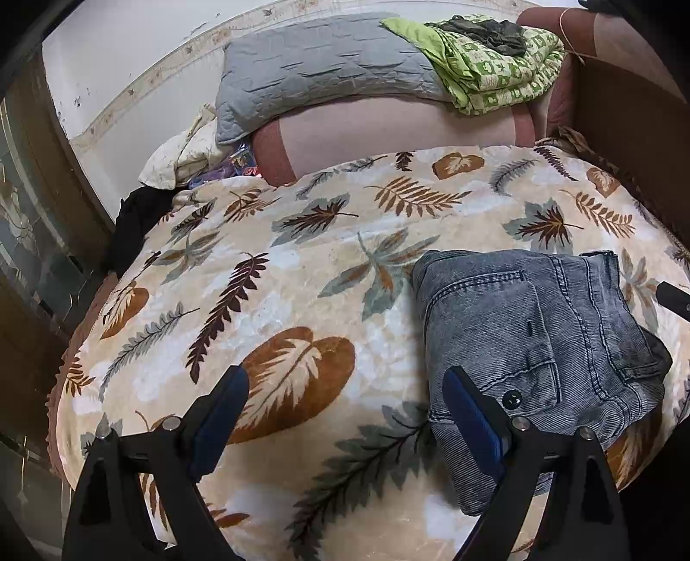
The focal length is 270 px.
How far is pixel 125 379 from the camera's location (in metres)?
0.278

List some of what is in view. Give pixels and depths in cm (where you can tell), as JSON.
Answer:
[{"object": "green patterned quilt", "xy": [495, 64]}, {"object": "leaf-print blanket", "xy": [302, 275], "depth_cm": 34.4}, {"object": "pants", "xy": [531, 341], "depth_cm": 15.6}, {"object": "grey quilted pillow", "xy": [318, 73], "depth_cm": 44.6}]

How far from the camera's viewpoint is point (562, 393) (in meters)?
0.125

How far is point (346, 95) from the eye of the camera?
0.505 metres

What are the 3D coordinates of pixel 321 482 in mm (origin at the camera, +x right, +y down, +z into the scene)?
(-18, 144, 169)

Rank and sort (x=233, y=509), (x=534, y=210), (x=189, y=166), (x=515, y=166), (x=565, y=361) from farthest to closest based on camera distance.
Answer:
(x=189, y=166), (x=515, y=166), (x=534, y=210), (x=233, y=509), (x=565, y=361)

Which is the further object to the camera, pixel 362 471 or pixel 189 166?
pixel 189 166

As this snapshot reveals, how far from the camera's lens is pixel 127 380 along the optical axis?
0.278m

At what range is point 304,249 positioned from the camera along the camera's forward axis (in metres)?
0.381

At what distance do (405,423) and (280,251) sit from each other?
30.1cm

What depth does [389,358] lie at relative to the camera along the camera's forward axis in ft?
0.779

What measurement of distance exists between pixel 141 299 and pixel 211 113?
2.009 feet

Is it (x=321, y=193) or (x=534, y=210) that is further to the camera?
(x=321, y=193)

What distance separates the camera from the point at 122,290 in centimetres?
45.6

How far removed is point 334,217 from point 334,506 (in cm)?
40.1

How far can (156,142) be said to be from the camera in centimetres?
71.2

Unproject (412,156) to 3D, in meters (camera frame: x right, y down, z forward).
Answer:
(0.161, -0.330, 0.547)

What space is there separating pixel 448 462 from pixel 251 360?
0.697 ft
